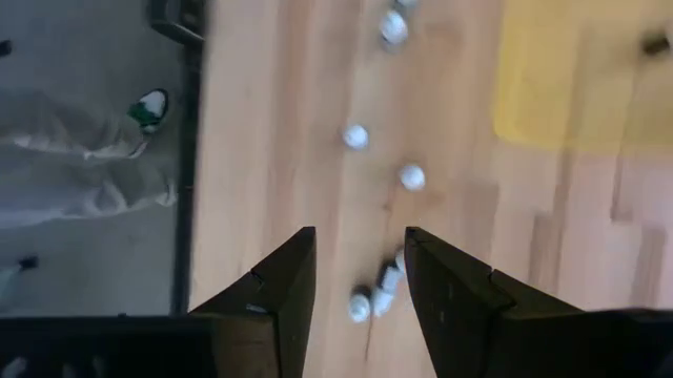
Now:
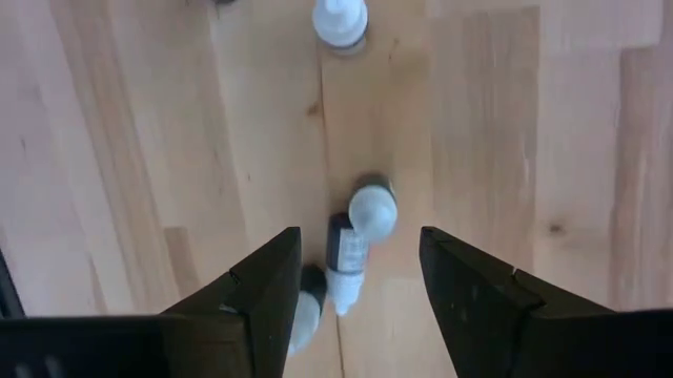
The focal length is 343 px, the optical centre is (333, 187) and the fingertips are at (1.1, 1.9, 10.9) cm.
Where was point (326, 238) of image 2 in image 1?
[376, 272]
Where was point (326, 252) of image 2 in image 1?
[376, 278]
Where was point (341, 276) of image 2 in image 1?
[382, 292]
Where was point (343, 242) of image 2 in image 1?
[388, 273]
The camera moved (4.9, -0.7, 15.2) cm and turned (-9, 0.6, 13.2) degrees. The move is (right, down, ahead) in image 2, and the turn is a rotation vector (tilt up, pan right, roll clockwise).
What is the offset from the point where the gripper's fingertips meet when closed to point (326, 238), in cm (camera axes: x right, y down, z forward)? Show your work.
Match in image 1: (376, 272)
Lens distortion: small
Corrected for the turn = (376, 272) rotated by (9, -0.6, -13.2) degrees = (383, 206)
Shift in x = 383 − 326 = 57 px
Pixels from centre = 383 − 333 = 50 px
Depth = (focal length × move right − pixels from centre × move ahead) / shift = (343 × 4.9 − 50 × 15.2) / 57 = (1680.7 − 760) / 57 = 920.7 / 57 = 16.2 cm
Right of the camera = (x − centre x) × depth / focal length = (326 − 333) × 16.2 / 343 = -0.3 cm
Down from the camera = (y − centre y) × depth / focal length = (238 − 187) × 16.2 / 343 = 2.4 cm
From the fingertips = (right, down, depth) − fingertips = (-0.3, 2.4, 16.2) − (1.1, 1.9, 10.9) = (-1.4, 0.5, 5.3) cm
Between the fingers? no
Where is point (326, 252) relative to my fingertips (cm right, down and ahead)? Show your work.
Match in image 1: (376, 278)
Lens distortion: small
Corrected for the turn = (376, 278) rotated by (9, -0.6, -13.2) degrees = (384, 211)
Shift in x = 384 − 326 = 58 px
Pixels from centre = 384 − 333 = 51 px
Depth = (focal length × move right − pixels from centre × move ahead) / shift = (343 × 4.9 − 51 × 15.2) / 58 = (1680.7 − 775.2) / 58 = 905.5 / 58 = 15.6 cm
Right of the camera = (x − centre x) × depth / focal length = (326 − 333) × 15.6 / 343 = -0.3 cm
Down from the camera = (y − centre y) × depth / focal length = (252 − 187) × 15.6 / 343 = 3.0 cm
From the fingertips = (right, down, depth) − fingertips = (-0.3, 3.0, 15.6) − (1.1, 1.9, 10.9) = (-1.4, 1.1, 4.7) cm
Between the fingers? no
